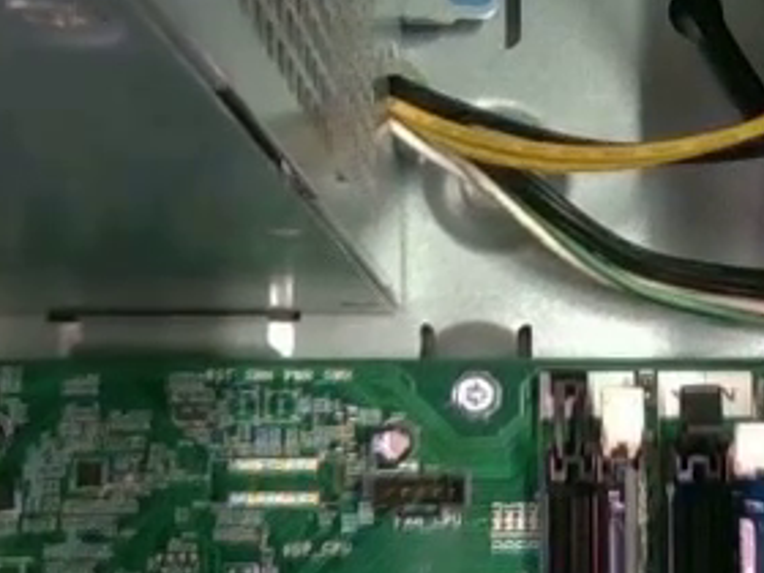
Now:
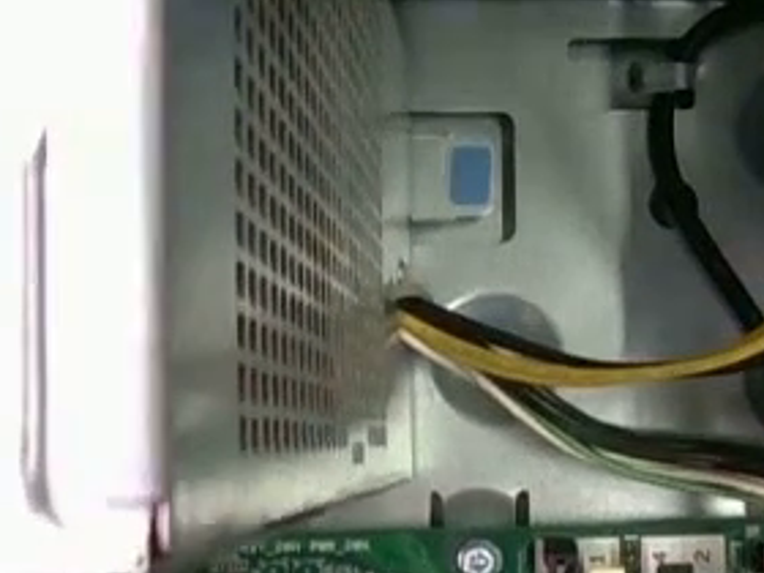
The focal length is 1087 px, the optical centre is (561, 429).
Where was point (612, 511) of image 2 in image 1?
[625, 347]
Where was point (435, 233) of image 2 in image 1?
[431, 37]
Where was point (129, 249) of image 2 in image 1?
out of view
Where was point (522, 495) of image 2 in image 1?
[524, 329]
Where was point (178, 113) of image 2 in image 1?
out of view
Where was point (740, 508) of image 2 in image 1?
out of view
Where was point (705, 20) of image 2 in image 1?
out of view
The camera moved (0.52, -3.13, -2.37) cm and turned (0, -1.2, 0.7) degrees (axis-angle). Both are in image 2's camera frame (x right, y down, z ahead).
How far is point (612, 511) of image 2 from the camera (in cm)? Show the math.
Same point in image 1: (625, 347)
Lens distortion: small
Without the rotation = (625, 347) rotated by (0, 1.2, -0.7) degrees = (647, 346)
Disparity in y = 346 - 511 = -165 px
Pixels from centre = 346 - 429 = -83 px
Depth = (focal length · move down - pixels from centre · move ahead) / disparity = (1087 · (-3.13) - (-83) · (-2.37)) / (-165) = (-3402.31 - 196.71) / (-165) = -3599.02 / (-165) = 21.8 cm
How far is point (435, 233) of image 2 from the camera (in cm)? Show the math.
Same point in image 1: (431, 37)
Lens distortion: small
Without the rotation = (431, 37) rotated by (0, 1.2, -0.7) degrees = (449, 39)
Disparity in y = 39 - 233 = -194 px
Pixels from centre = 39 - 429 = -390 px
Depth = (focal length · move down - pixels from centre · move ahead) / disparity = (1087 · (-3.13) - (-390) · (-2.37)) / (-194) = (-3402.31 - 924.3) / (-194) = -4326.61 / (-194) = 22.3 cm
